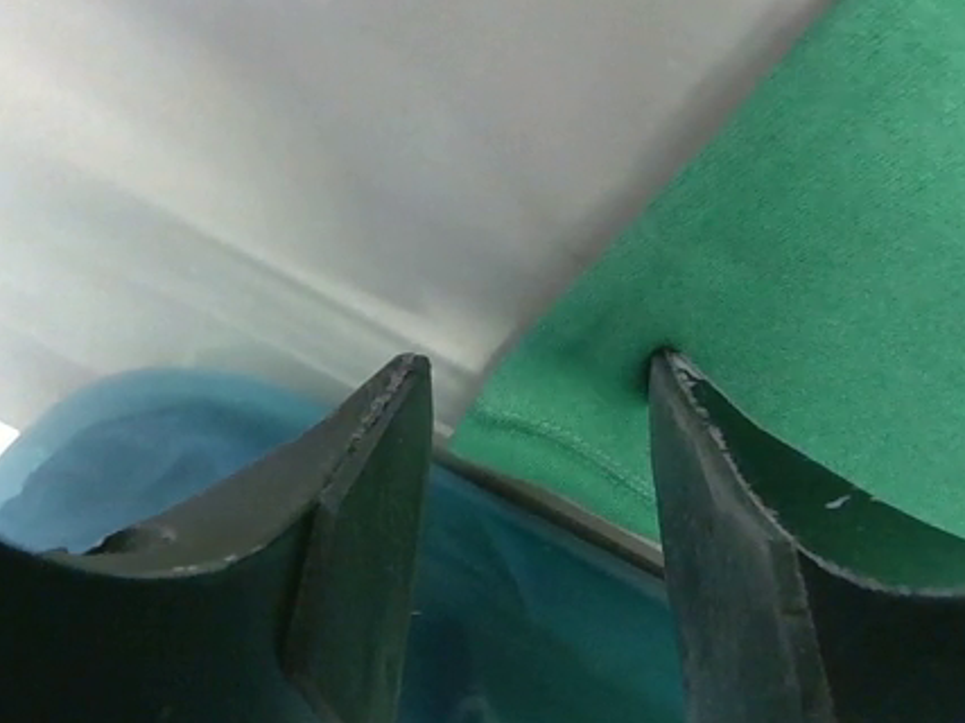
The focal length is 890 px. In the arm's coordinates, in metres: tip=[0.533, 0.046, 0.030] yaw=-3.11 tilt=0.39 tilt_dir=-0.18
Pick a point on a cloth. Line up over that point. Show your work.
Cloth: at (950, 256)
Where the gripper would land: (537, 377)
Gap right in the picture ≈ 0.052 m
Gap up in the picture ≈ 0.044 m
Picture right, in the arm's axes = (cos(yaw), sin(yaw)) = (cos(-3.11), sin(-3.11)) = (-1.000, -0.032)
Picture up, in the arm's axes = (-sin(yaw), cos(yaw)) = (0.032, -1.000)
Move = gap right × picture right + gap up × picture up = 0.052 × (-1.000, -0.032) + 0.044 × (0.032, -1.000) = (-0.051, -0.046) m
Goal = tip + move = (0.533, 0.046) + (-0.051, -0.046) = (0.482, 0.000) m
Length of the move = √((-0.051)² + (-0.046)²) = 0.069 m
Lined up to begin with (within 0.02 m)? 0.069 ≥ 0.02, so no
